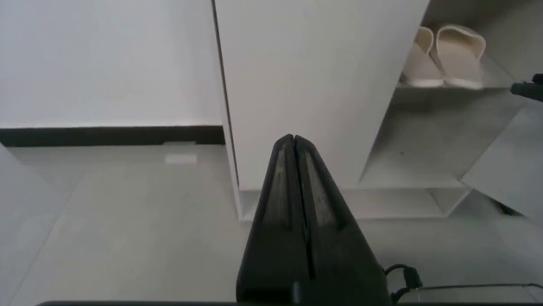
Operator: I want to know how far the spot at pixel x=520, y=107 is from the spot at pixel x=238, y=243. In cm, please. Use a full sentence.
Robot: As the crow flies, the spot at pixel x=520, y=107 to the spot at pixel x=238, y=243 is 47.7 centimeters.
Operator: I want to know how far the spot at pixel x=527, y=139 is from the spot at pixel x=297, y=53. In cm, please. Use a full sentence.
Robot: As the crow flies, the spot at pixel x=527, y=139 to the spot at pixel x=297, y=53 is 34.2 centimeters.
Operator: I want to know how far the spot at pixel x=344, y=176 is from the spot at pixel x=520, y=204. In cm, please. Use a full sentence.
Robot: As the crow flies, the spot at pixel x=344, y=176 to the spot at pixel x=520, y=204 is 26.2 centimeters.
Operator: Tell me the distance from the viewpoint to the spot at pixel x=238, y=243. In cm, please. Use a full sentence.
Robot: Measured from the camera, the spot at pixel x=238, y=243 is 51.4 centimeters away.
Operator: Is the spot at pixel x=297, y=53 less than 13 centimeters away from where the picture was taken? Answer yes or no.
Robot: No
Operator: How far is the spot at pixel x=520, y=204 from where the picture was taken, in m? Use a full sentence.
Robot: From the lens, the spot at pixel x=520, y=204 is about 0.420 meters away.
